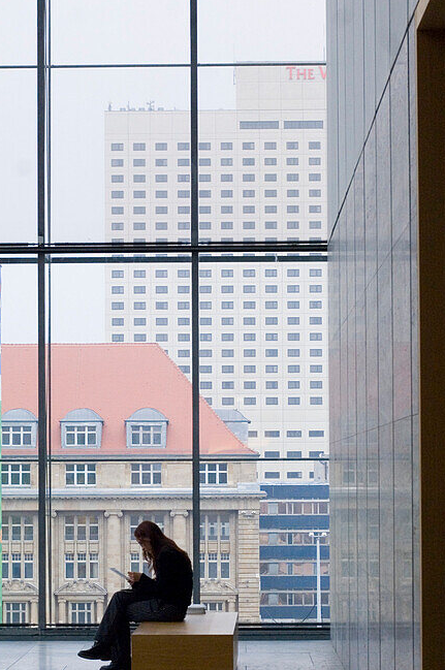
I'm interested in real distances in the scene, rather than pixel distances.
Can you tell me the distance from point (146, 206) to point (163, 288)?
0.75m

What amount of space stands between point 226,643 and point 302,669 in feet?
3.61

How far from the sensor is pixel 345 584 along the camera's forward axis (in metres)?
8.73

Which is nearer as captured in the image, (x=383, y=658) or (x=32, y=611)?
(x=383, y=658)

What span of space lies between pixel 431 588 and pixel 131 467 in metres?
5.98

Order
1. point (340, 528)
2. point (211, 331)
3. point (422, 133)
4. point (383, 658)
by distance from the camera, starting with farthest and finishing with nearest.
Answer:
point (211, 331), point (340, 528), point (383, 658), point (422, 133)

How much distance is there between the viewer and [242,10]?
1125cm

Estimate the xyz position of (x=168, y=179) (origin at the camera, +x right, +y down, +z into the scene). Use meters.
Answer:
(-0.48, -1.39, 11.10)

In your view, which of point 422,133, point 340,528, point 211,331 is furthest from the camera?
point 211,331

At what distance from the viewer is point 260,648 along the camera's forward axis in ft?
32.4

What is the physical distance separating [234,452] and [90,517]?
1.39 meters

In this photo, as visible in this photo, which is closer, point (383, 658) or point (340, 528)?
point (383, 658)

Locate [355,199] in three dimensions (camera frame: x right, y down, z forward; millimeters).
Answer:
(852, -866, 8050)

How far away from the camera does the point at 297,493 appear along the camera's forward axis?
35.2ft

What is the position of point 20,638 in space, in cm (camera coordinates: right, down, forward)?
(-173, 260, 1049)

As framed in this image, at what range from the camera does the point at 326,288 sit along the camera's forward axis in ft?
35.8

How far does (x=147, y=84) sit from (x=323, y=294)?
2.47 metres

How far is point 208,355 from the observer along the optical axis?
10921 millimetres

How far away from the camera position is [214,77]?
11.2 m

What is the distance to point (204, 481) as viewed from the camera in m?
10.8

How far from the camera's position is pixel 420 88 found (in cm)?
521

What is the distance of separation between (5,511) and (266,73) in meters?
4.53

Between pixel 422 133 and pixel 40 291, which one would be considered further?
pixel 40 291
